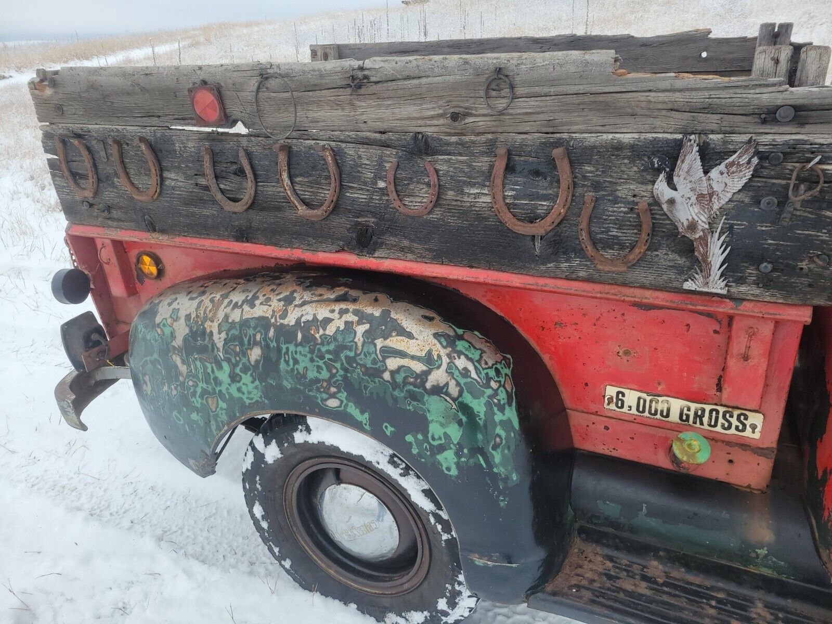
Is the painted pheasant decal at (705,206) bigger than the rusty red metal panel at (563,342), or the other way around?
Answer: The rusty red metal panel
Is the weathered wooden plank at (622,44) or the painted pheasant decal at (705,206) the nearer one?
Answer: The painted pheasant decal
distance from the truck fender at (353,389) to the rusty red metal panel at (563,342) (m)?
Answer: 0.55 m
